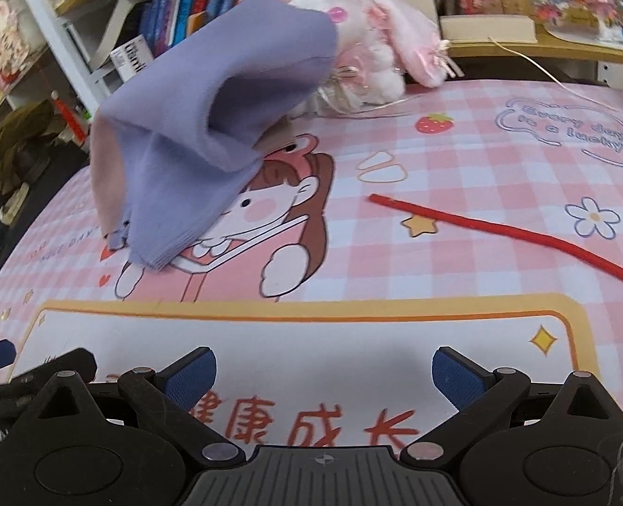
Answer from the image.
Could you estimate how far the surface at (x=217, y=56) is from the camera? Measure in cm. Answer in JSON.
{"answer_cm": 22.1}
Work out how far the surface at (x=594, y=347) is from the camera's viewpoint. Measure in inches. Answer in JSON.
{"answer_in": 5.1}
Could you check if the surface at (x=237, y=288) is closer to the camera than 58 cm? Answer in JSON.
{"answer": true}
